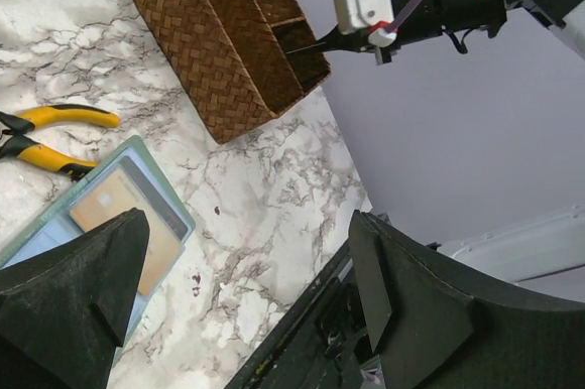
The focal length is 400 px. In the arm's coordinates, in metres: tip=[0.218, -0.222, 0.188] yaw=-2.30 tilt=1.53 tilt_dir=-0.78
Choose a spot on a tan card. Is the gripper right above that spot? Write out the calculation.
Tan card: pixel (115, 196)
Spot straight below the gripper: (27, 309)
Error right in the image ~ 0.026 m
Error up in the image ~ 0.086 m
Image right, in the arm's axes = (cos(yaw), sin(yaw)) = (cos(-2.30), sin(-2.30)) = (-0.666, -0.746)
Image up, in the arm's axes = (-sin(yaw), cos(yaw)) = (0.746, -0.666)
Move = error right * image right + error up * image up = 0.026 * (-0.666, -0.746) + 0.086 * (0.746, -0.666) = (0.047, -0.077) m
New position = tip + move = (0.218, -0.222) + (0.047, -0.077) = (0.265, -0.299) m
Distance to move = sqrt(0.047**2 + (-0.077)**2) = 0.090 m
Lined up (within 0.02 m)? 0.090 >= 0.02, so no
